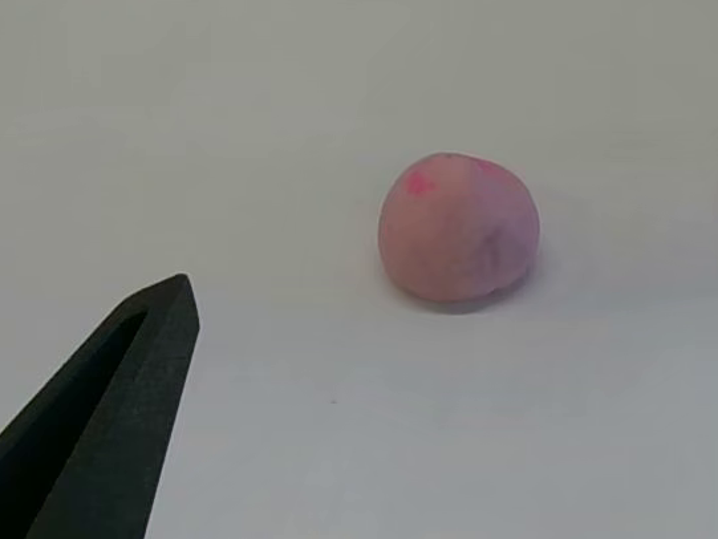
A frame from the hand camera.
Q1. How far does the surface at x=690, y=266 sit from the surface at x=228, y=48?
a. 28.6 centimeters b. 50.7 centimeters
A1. a. 28.6 centimeters

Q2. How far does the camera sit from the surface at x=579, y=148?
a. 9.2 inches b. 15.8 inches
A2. b. 15.8 inches

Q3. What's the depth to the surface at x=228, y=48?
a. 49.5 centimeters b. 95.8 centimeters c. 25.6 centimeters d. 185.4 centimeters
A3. a. 49.5 centimeters

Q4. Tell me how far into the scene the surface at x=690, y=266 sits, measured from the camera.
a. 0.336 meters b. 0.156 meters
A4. a. 0.336 meters

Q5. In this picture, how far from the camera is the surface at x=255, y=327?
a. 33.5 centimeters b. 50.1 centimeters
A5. a. 33.5 centimeters

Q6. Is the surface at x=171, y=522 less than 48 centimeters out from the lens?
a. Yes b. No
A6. a. Yes

